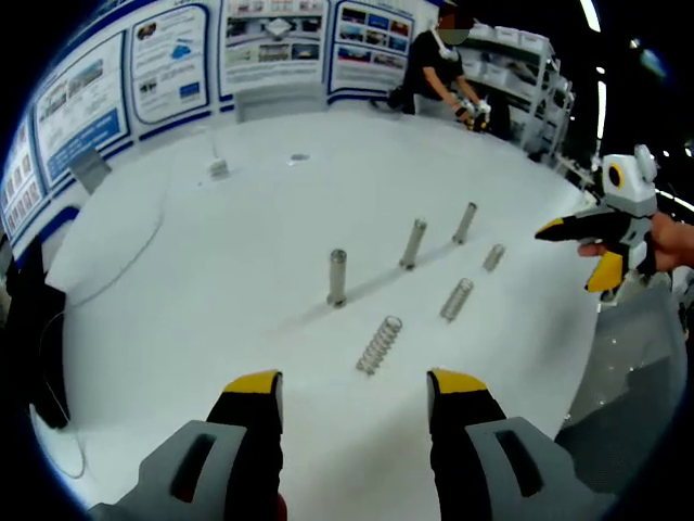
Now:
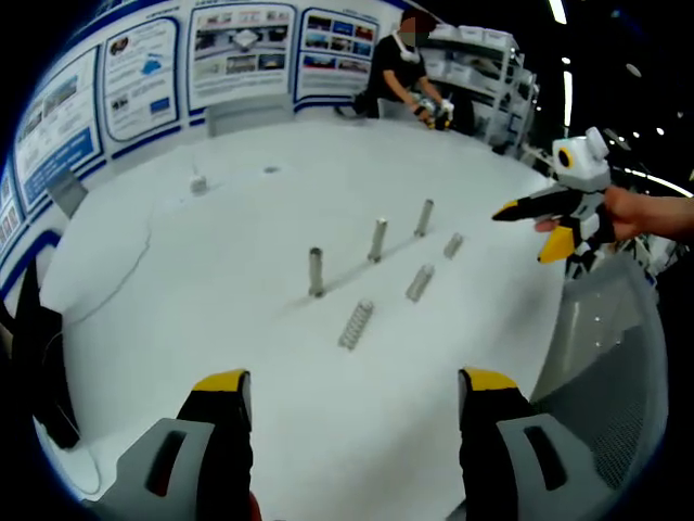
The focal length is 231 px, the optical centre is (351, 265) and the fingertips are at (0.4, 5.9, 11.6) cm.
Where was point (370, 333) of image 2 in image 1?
[395, 356]
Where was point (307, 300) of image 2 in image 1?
[325, 309]
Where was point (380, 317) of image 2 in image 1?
[408, 337]
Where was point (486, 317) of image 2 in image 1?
[525, 344]
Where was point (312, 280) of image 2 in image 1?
[332, 287]
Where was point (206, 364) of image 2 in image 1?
[209, 368]
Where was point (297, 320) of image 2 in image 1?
[312, 333]
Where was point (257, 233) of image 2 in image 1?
[275, 226]
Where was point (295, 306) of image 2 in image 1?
[311, 316]
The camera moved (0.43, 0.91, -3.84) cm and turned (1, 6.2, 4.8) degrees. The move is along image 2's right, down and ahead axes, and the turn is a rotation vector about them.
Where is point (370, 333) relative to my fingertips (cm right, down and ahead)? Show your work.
Same point in image 1: (395, 356)
Lens distortion: too large to triangulate
Depth by eye ≈ 21.3 cm
Right of the camera ≈ 1.9 cm
Down from the camera ≈ 6.4 cm
From the fingertips = (right, down, depth) - fingertips = (1.9, 6.4, 21.3) - (0.4, 5.9, 11.6) = (1.5, 0.5, 9.7) cm
Between the fingers? no
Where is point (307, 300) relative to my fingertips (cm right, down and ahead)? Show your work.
Same point in image 1: (325, 309)
Lens distortion: small
Corrected for the turn = (325, 309) rotated by (-1, -6.2, -4.8) degrees = (303, 317)
Parallax in y = 317 - 300 = 17 px
Pixels from centre = 317 - 265 = 52 px
Depth = (focal length · move down - pixels from centre · move ahead) / parallax = (231 · 0.91 - 52 · (-3.84)) / 17 = (210.21 - (-199.68)) / 17 = 409.89 / 17 = 24.1 cm
Right of the camera = (x - centre x) · depth / focal length = (307 - 351) · 24.1 / 231 = -4.6 cm
Down from the camera = (y - centre y) · depth / focal length = (300 - 265) · 24.1 / 231 = 3.7 cm
From the fingertips = (right, down, depth) - fingertips = (-4.6, 3.7, 24.1) - (0.4, 5.9, 11.6) = (-5.0, -2.2, 12.5) cm
Between the fingers? no
